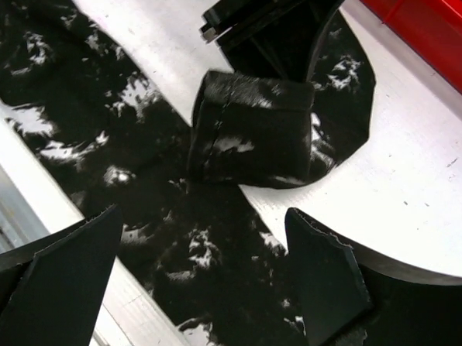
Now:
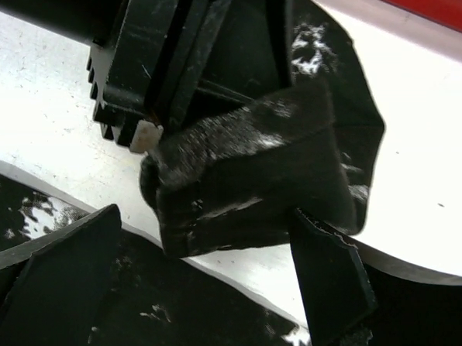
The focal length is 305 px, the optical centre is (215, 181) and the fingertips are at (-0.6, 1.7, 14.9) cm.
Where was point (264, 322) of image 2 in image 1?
[251, 218]
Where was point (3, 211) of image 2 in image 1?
[113, 76]
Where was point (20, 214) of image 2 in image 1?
[125, 81]
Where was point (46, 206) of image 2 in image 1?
[144, 83]
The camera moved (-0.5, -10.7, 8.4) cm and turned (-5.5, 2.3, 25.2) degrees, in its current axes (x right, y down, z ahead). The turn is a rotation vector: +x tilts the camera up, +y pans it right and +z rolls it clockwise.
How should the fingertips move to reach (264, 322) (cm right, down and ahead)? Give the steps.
Match in image 1: (251, 218)
Lens distortion: small
Corrected for the turn = (251, 218) rotated by (5.5, -2.3, -25.2) degrees = (245, 173)
Parallax in y = 173 - 322 = -149 px
Pixels from centre = 173 - 181 = -8 px
Depth = (focal length * move down - pixels from centre * move ahead) / parallax = (305 * (-10.7) - (-8) * 8.4) / (-149) = (-3263.5 - (-67.2)) / (-149) = -3196.3 / (-149) = 21.5 cm
Right of the camera = (x - centre x) * depth / focal length = (264 - 215) * 21.5 / 305 = 3.5 cm
Down from the camera = (y - centre y) * depth / focal length = (322 - 181) * 21.5 / 305 = 9.9 cm
From the fingertips = (right, down, depth) - fingertips = (3.5, 9.9, 21.5) - (-0.6, 1.7, 14.9) = (4.1, 8.2, 6.6) cm
Is that point where the fingertips would close? no
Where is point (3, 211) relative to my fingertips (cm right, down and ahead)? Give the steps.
Match in image 1: (113, 76)
Lens distortion: small
Corrected for the turn = (113, 76) rotated by (5.5, -2.3, -25.2) degrees = (53, 101)
Parallax in y = 101 - 211 = -110 px
Pixels from centre = 101 - 181 = -80 px
Depth = (focal length * move down - pixels from centre * move ahead) / parallax = (305 * (-10.7) - (-80) * 8.4) / (-110) = (-3263.5 - (-672)) / (-110) = -2591.5 / (-110) = 23.6 cm
Right of the camera ~ -16.7 cm
Down from the camera ~ 2.4 cm
From the fingertips = (right, down, depth) - fingertips = (-16.7, 2.4, 23.6) - (-0.6, 1.7, 14.9) = (-16.1, 0.7, 8.7) cm
Is that point where the fingertips would close? no
